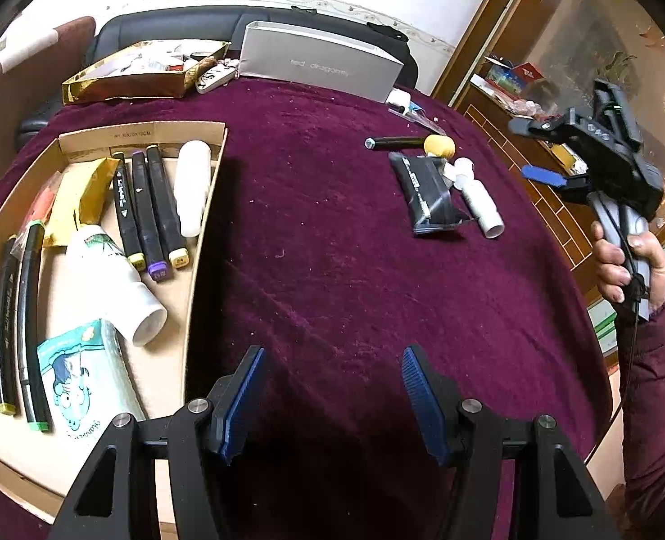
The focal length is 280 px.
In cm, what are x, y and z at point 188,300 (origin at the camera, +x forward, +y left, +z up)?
(15.3, 8.8, -1.8)

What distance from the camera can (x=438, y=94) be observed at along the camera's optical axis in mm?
1398

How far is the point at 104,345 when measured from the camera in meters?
0.102

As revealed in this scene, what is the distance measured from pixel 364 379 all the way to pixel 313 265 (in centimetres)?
8.8

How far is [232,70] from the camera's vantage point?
341 mm

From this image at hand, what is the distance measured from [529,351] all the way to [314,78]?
20.43 inches

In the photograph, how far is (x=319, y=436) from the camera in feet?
0.443

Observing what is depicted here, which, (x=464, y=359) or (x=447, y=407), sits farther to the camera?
(x=464, y=359)

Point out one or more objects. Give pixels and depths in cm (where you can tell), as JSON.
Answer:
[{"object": "gold pouch", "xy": [79, 194]}, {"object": "cardboard tray", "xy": [196, 248]}, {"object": "white tube", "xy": [192, 185], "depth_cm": 17.8}, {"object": "white bottle", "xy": [115, 284], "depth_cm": 11.2}]

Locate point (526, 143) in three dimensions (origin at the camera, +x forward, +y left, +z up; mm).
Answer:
(841, -793, 531)

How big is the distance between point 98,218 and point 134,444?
182 mm

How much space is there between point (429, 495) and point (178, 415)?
6.37 inches

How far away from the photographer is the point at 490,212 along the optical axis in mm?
304

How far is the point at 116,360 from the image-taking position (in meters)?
0.105

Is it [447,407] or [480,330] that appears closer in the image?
[447,407]

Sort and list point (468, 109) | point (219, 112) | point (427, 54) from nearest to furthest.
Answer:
point (219, 112) < point (468, 109) < point (427, 54)

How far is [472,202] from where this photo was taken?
0.318 m

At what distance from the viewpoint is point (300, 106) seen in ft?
1.178
